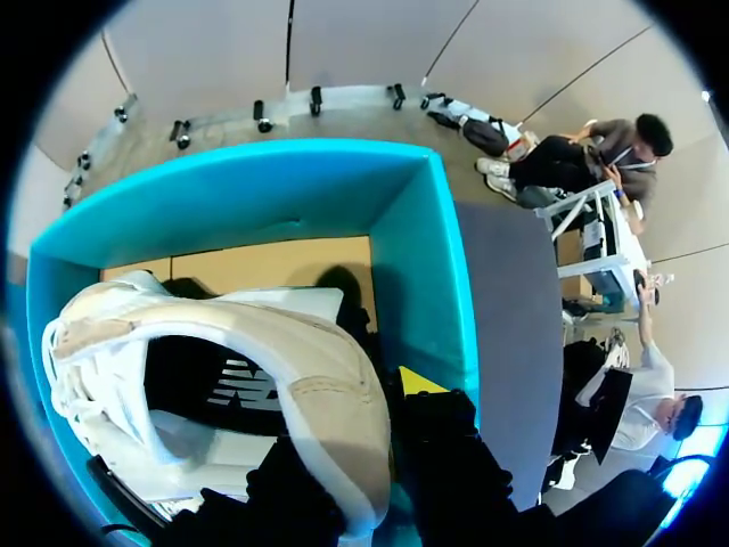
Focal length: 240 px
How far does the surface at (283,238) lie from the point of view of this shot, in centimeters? roughly 20 cm
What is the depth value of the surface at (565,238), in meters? roughly 0.85 m
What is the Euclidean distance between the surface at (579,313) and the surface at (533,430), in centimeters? roughly 137 cm
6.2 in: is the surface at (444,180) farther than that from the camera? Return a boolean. false
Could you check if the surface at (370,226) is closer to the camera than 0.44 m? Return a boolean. true
